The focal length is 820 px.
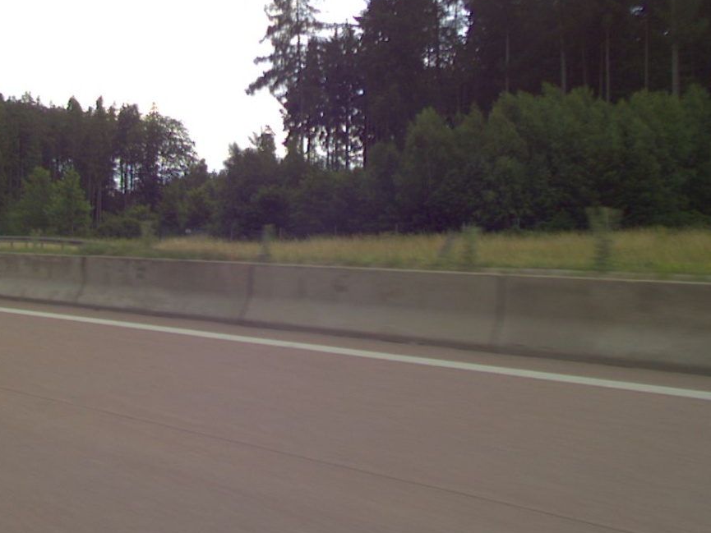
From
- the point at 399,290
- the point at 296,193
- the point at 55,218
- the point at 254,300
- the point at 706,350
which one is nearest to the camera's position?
the point at 706,350

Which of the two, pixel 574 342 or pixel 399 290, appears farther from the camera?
pixel 399 290

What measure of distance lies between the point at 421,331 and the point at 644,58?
2874 inches

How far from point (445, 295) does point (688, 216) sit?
4516cm

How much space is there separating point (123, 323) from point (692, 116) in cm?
5535

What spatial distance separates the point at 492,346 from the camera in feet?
30.0

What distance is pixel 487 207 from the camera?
57.0 metres

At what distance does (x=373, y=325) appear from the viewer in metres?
10.0

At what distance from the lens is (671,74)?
2976 inches

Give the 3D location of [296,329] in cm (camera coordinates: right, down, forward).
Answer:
(-78, 78, 1048)

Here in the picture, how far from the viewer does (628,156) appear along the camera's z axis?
54.8 metres

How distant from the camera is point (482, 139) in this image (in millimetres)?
64598

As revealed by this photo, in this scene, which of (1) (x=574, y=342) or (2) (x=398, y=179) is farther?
(2) (x=398, y=179)

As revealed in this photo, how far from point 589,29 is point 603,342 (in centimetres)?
7714

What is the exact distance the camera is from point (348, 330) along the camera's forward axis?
397 inches

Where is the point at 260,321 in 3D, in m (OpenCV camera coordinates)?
(-1.26, 0.70, 10.79)

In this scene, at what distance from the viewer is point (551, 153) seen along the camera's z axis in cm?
5877

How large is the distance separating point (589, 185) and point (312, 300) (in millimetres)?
46850

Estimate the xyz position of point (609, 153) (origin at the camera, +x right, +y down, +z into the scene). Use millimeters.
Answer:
(15833, -7080, 55312)

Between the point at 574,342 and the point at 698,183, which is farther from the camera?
the point at 698,183

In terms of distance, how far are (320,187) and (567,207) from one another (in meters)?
19.1

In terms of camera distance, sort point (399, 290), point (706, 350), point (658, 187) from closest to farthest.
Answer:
1. point (706, 350)
2. point (399, 290)
3. point (658, 187)

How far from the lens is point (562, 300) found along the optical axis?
8.99 metres
